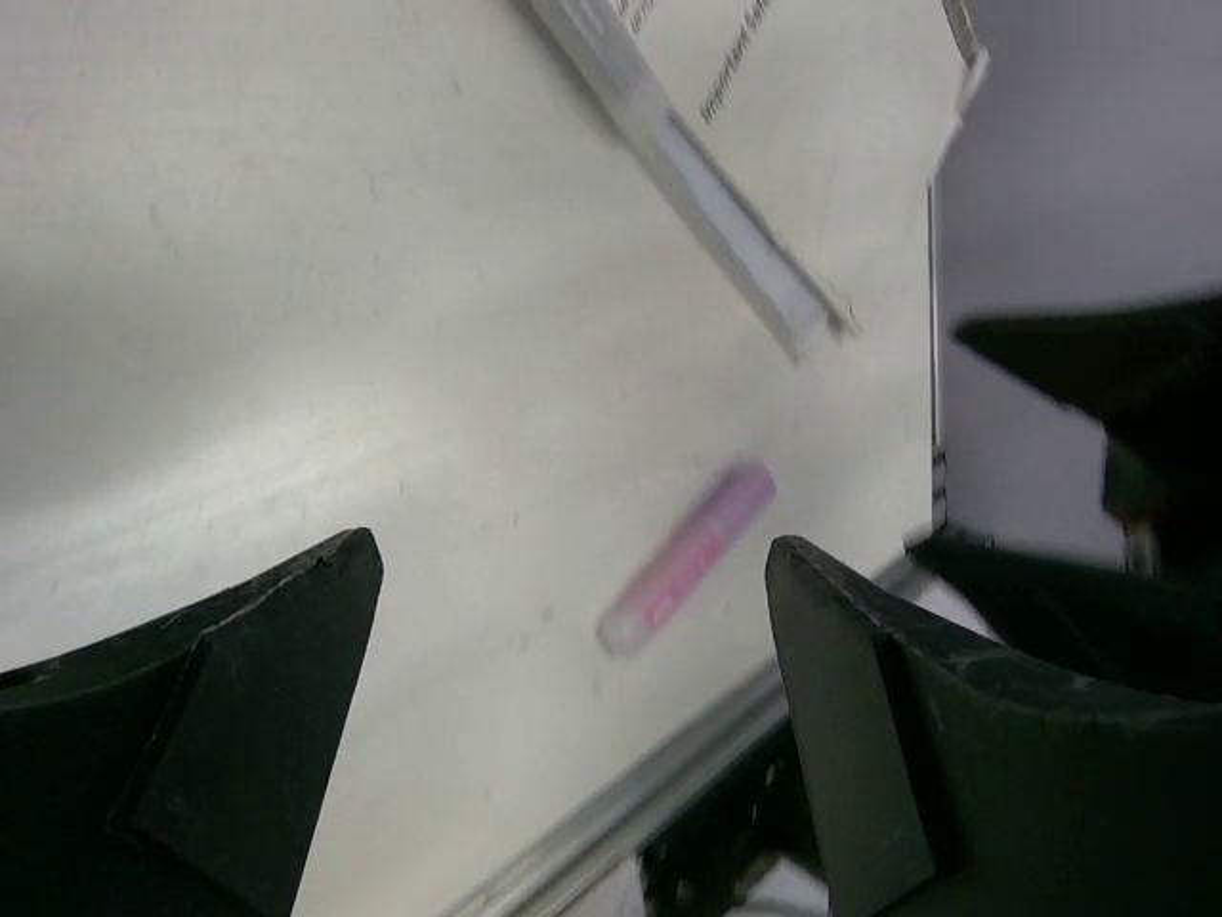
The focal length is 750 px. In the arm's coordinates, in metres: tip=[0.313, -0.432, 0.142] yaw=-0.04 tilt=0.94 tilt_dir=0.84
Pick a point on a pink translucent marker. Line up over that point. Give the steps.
Pink translucent marker: at (745, 491)
Going straight down, the gripper lands at: (335, 457)
Offset right in the image ≈ 0.199 m
Offset up in the image ≈ -0.043 m
Image right, in the arm's axes = (cos(yaw), sin(yaw)) = (cos(-0.04), sin(-0.04)) = (0.999, -0.040)
Image up, in the arm's axes = (-sin(yaw), cos(yaw)) = (0.040, 0.999)
Move = offset right * image right + offset up * image up = 0.199 * (0.999, -0.040) + (-0.043) * (0.040, 0.999) = (0.197, -0.051) m
New position = tip + move = (0.313, -0.432) + (0.197, -0.051) = (0.510, -0.483) m
Distance to move = sqrt(0.197^2 + (-0.051)^2) = 0.203 m
Lined up already (within 0.02 m)? 0.203 >= 0.02, so no
